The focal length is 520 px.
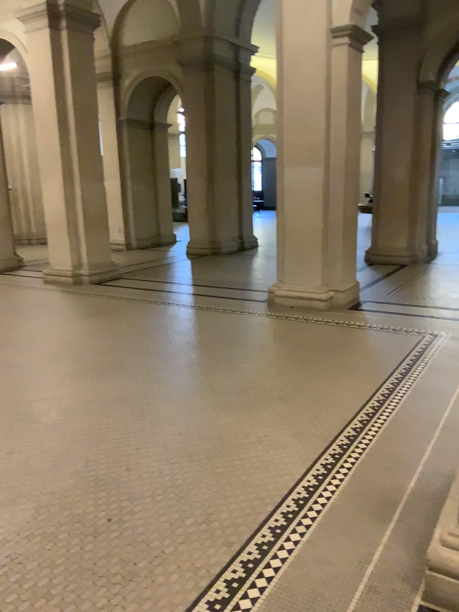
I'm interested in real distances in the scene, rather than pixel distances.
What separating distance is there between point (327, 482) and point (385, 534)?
452mm

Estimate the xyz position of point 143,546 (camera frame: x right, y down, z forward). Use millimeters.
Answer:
(-370, 1030, 2244)

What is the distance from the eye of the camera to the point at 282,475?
278 cm

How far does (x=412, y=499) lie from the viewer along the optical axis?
8.30 ft

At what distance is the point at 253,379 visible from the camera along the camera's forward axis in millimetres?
4133

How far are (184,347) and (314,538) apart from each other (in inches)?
112

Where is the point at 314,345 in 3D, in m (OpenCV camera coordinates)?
(0.80, 0.37, 4.91)

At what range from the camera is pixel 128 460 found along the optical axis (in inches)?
116

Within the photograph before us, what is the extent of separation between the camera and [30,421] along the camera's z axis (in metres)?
3.48

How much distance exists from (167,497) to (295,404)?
52.7 inches

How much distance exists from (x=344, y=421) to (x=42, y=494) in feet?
6.07

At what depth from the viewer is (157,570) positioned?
2.10 m

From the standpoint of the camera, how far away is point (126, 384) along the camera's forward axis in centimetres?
409

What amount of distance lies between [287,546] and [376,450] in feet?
3.26

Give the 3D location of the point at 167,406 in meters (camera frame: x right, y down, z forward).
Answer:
(-0.44, 0.71, 3.67)

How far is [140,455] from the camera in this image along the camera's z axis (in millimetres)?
3004

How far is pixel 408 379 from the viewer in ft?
13.2

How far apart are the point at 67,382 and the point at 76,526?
1.92 m
